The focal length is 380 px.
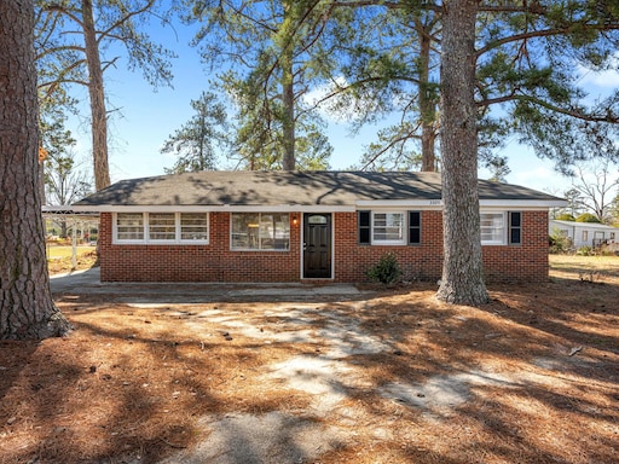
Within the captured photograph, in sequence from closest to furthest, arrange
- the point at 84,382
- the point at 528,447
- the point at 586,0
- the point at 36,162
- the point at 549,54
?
the point at 528,447
the point at 84,382
the point at 36,162
the point at 586,0
the point at 549,54

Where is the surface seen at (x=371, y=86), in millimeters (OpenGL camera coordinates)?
(1361, 3189, -8313)

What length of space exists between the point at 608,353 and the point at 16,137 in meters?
7.68

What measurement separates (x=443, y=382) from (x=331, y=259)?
7.69m

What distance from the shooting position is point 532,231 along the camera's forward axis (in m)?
11.5

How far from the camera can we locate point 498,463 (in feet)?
7.53

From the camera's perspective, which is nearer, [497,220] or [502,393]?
[502,393]

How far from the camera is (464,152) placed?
7.30m

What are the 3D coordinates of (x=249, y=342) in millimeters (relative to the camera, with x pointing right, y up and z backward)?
(-824, -1523, -5123)

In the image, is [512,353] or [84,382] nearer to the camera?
[84,382]

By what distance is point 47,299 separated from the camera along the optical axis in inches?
179

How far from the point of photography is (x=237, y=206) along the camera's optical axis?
1079cm

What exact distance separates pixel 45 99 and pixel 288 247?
13.2 m

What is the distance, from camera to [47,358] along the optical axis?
12.5 feet

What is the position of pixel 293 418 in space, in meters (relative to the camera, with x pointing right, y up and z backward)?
(-0.13, -1.47, -2.92)

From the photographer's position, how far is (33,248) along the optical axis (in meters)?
4.38

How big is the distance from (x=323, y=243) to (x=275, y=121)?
154 inches

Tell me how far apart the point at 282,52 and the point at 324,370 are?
311 inches

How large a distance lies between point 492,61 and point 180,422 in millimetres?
9453

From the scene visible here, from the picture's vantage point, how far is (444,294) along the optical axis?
747cm

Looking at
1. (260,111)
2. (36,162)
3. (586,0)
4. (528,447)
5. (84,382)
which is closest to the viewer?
(528,447)

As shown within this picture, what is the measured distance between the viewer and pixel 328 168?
2595cm

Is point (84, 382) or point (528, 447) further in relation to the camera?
point (84, 382)
